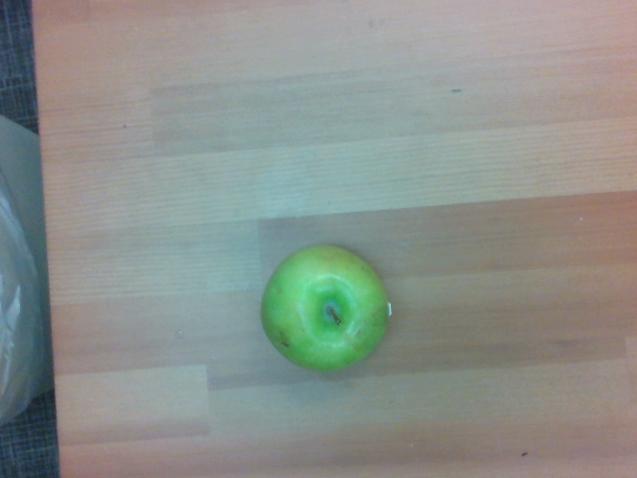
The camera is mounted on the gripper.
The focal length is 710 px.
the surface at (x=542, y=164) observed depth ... 17 inches
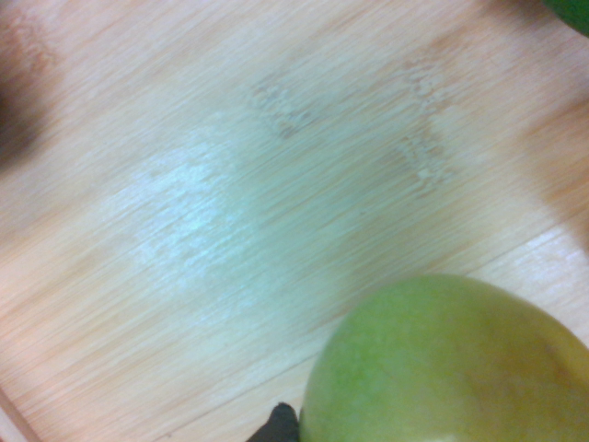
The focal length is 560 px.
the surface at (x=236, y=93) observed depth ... 6 inches
